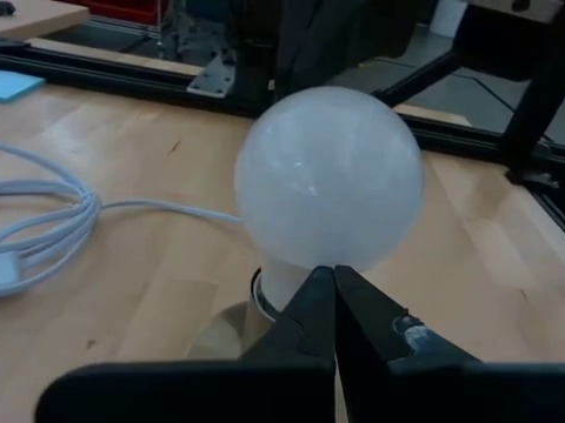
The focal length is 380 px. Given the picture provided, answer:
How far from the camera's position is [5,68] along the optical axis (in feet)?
1.61

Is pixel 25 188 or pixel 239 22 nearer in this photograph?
pixel 25 188

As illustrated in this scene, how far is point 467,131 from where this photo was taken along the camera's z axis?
528 millimetres

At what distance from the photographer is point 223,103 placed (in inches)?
19.29

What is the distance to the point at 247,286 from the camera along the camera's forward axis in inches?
10.36

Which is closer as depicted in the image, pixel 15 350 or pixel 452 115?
pixel 15 350

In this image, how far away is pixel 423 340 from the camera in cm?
6.3

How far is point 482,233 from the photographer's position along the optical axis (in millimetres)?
362

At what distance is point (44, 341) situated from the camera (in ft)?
0.69

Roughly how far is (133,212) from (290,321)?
0.27 meters

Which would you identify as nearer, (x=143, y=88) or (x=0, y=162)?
(x=0, y=162)

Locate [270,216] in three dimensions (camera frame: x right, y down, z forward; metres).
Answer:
(-0.003, 0.001, 0.107)

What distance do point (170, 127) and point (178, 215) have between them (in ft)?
0.56

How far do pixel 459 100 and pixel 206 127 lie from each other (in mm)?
3480

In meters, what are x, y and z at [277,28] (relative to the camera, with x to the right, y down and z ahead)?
(-0.006, -0.208, 0.433)

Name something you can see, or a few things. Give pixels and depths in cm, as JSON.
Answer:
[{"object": "globe", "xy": [323, 261], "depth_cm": 11.0}, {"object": "bulb", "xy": [328, 176], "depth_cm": 10.3}]

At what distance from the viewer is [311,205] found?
0.341 ft

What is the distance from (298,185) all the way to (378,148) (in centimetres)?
2.5
